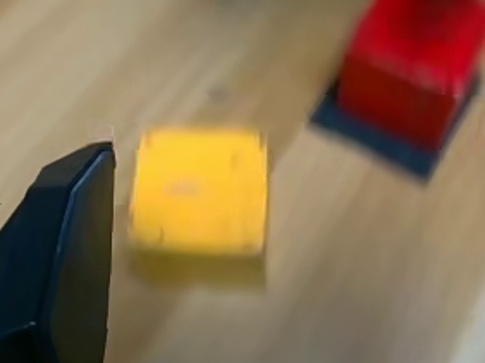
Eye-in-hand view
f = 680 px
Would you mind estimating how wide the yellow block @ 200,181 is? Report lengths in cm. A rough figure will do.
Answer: About 4 centimeters, judging by the image.
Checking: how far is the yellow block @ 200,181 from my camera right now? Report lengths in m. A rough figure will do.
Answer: Looks like 0.21 meters.
